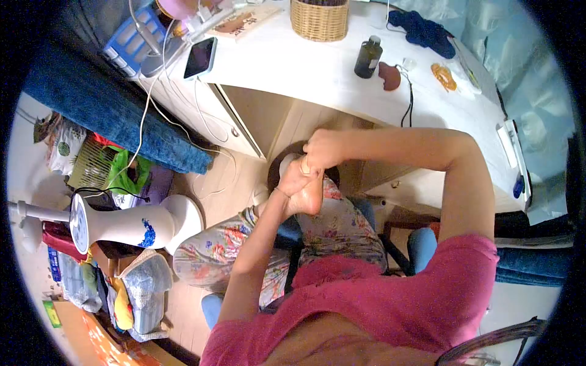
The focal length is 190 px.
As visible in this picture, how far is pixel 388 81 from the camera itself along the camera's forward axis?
1.118 ft

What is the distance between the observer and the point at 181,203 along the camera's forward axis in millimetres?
1058

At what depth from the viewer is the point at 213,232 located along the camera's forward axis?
437 millimetres

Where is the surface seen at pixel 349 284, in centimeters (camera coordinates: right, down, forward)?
(9.0, 17.0, 26.6)

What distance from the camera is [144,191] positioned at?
812mm

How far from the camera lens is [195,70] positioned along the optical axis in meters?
0.359

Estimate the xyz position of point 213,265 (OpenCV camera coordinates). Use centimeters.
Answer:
(-20.8, 21.7, 41.2)

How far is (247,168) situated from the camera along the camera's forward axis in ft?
3.691

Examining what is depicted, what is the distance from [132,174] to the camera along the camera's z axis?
0.706 metres

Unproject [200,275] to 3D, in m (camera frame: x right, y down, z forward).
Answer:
(-0.240, 0.242, 0.388)

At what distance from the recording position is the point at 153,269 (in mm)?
814

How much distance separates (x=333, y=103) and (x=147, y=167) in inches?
40.75

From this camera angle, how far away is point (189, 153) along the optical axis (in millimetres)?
855

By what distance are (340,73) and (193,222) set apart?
1.100m
